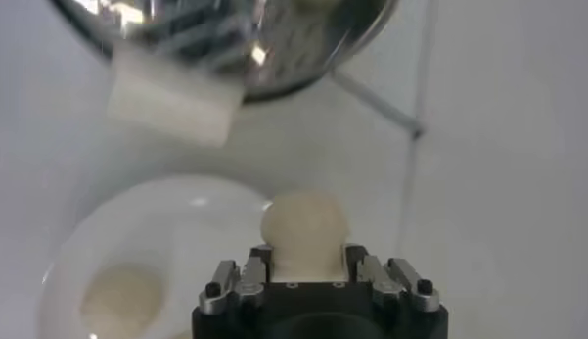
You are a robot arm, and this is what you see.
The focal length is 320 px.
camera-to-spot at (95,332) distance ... 35.4 centimetres.
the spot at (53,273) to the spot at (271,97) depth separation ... 6.2 centimetres.
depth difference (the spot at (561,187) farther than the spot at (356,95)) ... 15.6 centimetres.
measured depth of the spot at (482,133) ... 57.4 centimetres.
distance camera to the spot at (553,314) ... 62.4 centimetres.
